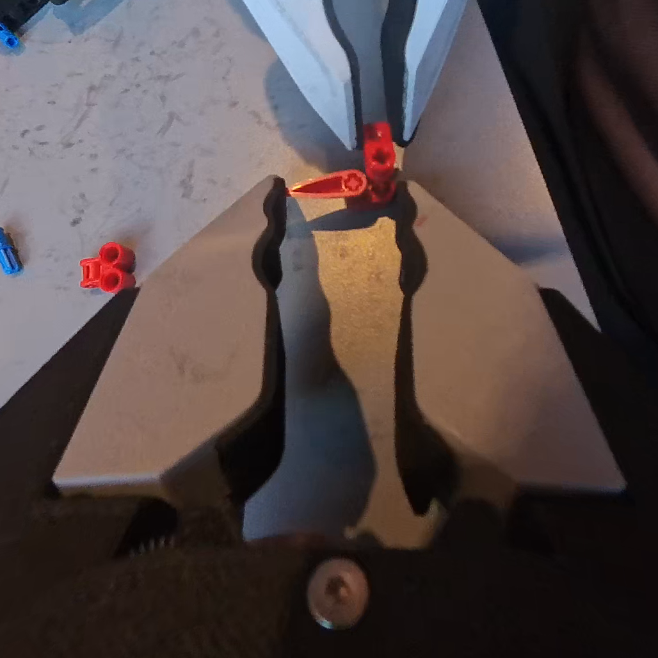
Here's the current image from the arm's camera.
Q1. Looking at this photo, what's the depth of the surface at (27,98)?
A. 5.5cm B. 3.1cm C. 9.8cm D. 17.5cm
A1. D.

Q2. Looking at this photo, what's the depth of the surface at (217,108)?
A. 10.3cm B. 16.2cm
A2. B.

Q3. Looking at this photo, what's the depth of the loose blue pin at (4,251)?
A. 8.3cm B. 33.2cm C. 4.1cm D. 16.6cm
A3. D.

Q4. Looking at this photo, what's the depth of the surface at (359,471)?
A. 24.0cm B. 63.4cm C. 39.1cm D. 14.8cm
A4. D.

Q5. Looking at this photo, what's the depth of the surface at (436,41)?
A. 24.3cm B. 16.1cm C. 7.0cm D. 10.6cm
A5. D.

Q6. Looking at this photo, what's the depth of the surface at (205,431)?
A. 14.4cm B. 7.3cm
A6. B.

